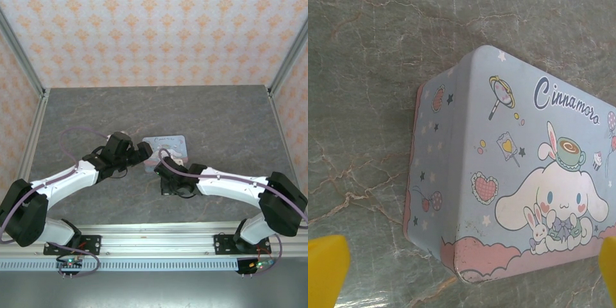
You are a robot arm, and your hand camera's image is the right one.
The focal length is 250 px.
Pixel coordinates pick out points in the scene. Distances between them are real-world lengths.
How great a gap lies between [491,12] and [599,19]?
0.727 feet

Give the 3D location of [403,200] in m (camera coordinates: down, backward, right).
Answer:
(0.034, -0.187, -0.043)

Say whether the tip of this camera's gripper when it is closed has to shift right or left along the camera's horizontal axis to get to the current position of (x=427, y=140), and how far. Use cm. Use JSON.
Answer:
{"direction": "left", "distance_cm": 2.7}

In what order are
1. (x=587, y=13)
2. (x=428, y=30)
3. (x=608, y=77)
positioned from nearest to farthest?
(x=428, y=30), (x=587, y=13), (x=608, y=77)

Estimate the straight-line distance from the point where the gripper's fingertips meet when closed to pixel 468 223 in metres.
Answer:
0.034

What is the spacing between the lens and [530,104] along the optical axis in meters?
0.156

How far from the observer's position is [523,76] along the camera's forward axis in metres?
0.153

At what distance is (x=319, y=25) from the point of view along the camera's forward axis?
0.159 metres

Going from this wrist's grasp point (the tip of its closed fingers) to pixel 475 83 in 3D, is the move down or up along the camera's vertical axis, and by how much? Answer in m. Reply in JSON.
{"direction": "up", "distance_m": 0.072}

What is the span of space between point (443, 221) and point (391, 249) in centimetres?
6.9

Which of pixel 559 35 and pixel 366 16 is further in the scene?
pixel 559 35

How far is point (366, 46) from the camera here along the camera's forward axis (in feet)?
0.574

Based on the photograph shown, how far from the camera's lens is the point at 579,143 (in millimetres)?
186

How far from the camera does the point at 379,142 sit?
0.178 m

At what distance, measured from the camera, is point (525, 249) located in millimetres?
151

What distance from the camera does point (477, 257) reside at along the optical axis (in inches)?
5.11

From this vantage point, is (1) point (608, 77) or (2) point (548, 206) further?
(1) point (608, 77)

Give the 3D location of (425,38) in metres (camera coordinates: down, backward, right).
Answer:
(-0.092, -0.201, -0.029)

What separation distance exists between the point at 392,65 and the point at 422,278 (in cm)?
16.1

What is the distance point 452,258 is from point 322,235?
87 mm

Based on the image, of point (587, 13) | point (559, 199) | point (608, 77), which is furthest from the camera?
point (608, 77)

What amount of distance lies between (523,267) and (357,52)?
0.575ft

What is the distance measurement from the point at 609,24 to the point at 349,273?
0.464 m

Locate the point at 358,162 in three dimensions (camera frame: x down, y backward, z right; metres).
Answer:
(0.006, -0.170, -0.069)

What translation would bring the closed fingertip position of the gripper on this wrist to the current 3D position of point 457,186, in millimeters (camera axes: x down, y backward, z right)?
(-19, -35, -6)

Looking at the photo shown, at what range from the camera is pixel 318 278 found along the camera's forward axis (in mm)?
79

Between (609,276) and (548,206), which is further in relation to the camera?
(548,206)
